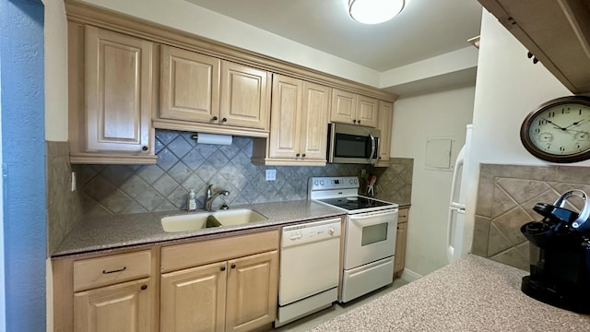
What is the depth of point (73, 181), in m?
1.531
